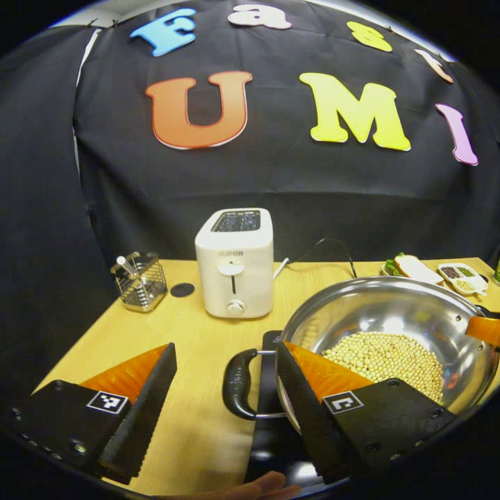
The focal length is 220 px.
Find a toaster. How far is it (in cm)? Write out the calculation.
Pixel: (235, 237)
Edges: (198, 265), (273, 261)
Apparent size = √((273 − 198)² + (265 − 261)²) = 75 px
Real size ≈ 10.9 cm
Depth = focal length × real size ÷ apparent size = 220 × 10.9 ÷ 75 = 32.0 cm
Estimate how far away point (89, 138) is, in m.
0.49
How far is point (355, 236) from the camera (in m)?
0.60
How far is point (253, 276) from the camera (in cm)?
31.5
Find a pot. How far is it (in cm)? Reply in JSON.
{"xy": [389, 304], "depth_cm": 22.8}
